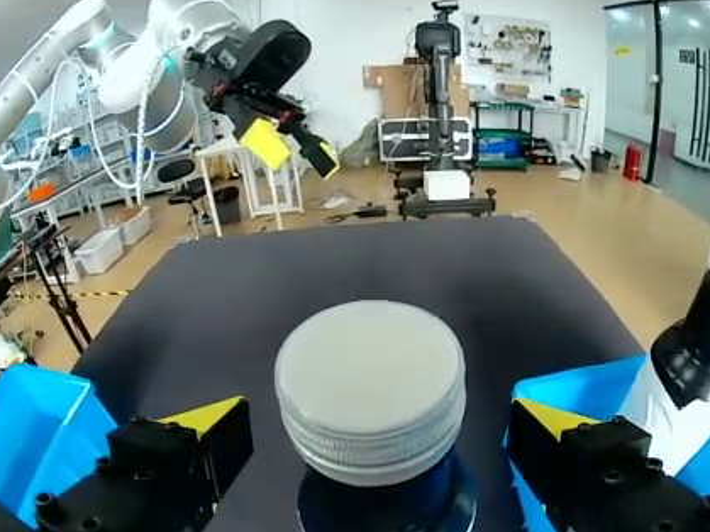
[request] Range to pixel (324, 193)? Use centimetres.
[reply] 324.3 cm
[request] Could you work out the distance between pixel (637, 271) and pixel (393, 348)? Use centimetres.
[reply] 230.8 cm
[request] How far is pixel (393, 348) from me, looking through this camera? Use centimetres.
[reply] 6.7 cm
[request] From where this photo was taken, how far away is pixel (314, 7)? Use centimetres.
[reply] 328.8 cm
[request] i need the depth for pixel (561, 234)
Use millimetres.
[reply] 2144 mm
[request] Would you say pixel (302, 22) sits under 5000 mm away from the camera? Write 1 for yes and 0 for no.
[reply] 1
